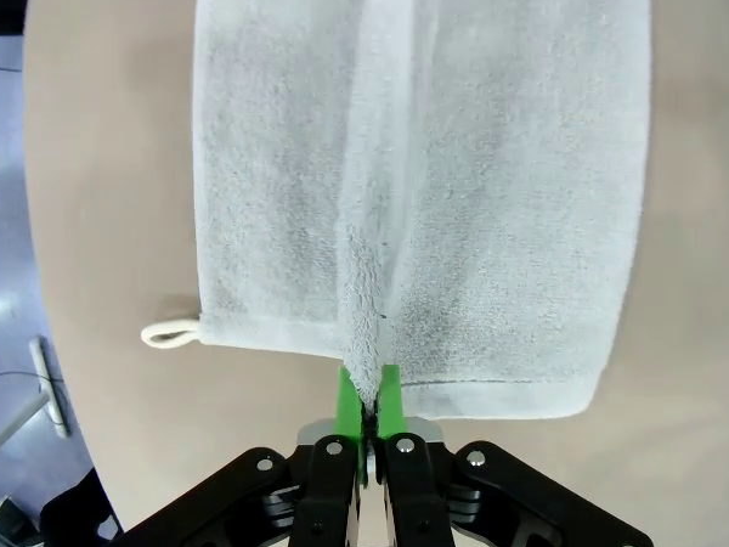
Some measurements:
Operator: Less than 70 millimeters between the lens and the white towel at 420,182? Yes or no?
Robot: no
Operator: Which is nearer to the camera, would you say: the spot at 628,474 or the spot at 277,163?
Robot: Looks like the spot at 277,163.
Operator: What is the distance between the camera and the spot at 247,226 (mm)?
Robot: Close to 188 millimeters.
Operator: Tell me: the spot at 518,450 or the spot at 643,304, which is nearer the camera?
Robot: The spot at 643,304 is the nearer one.
